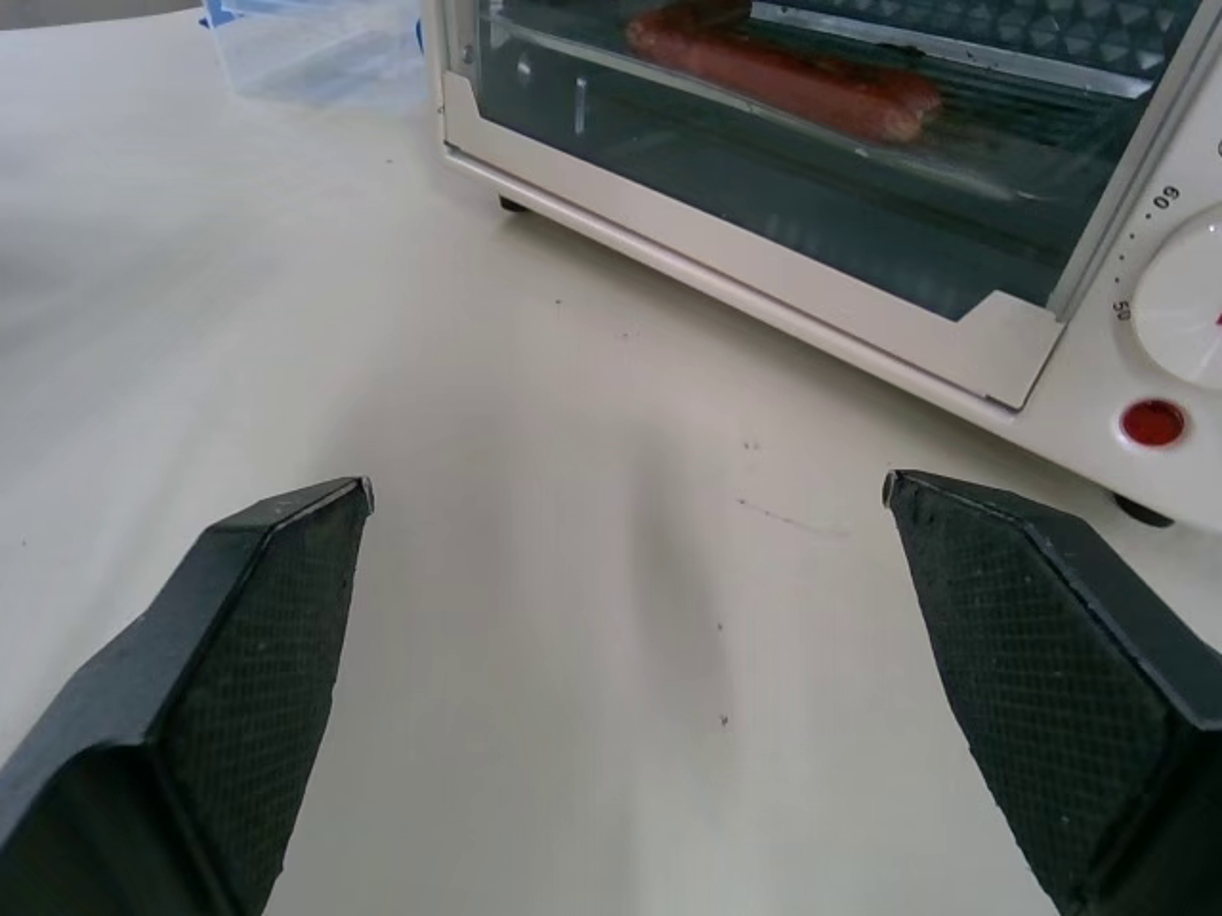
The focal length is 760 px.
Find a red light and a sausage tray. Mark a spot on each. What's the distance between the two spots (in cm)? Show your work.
Red light: pixel (1150, 420), depth ≈ 19.4 cm
Sausage tray: pixel (802, 86), depth ≈ 23.8 cm
Offset in the image plane ≈ 13.4 cm
Depth offset = 23.8 − 19.4 = 4.4 cm
Total distance = √(offset in the image plane² + depth offset²) = √(13.4² + 4.4²) = 14.1 cm
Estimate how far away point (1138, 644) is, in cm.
6.1
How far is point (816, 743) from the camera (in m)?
0.17
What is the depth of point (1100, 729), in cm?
6.2
